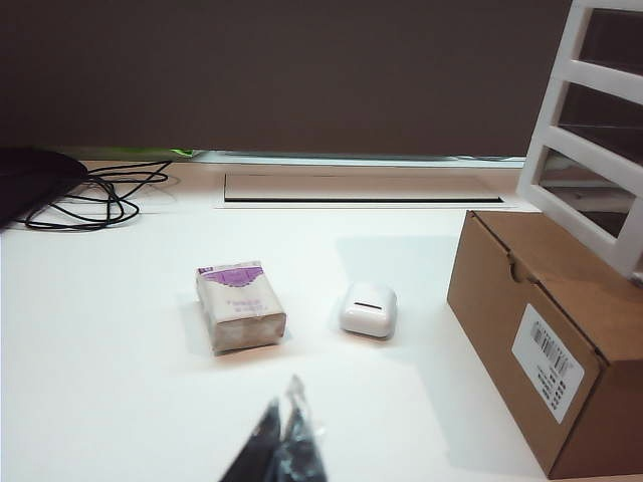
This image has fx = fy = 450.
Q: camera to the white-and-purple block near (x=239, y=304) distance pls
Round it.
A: Around 34 centimetres.
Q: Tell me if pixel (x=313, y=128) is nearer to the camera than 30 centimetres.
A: No
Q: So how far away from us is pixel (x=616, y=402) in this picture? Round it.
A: It's 24 centimetres away.
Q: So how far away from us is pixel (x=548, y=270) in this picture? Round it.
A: Around 29 centimetres.
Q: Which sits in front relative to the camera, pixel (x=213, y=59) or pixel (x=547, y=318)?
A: That would be pixel (x=547, y=318).
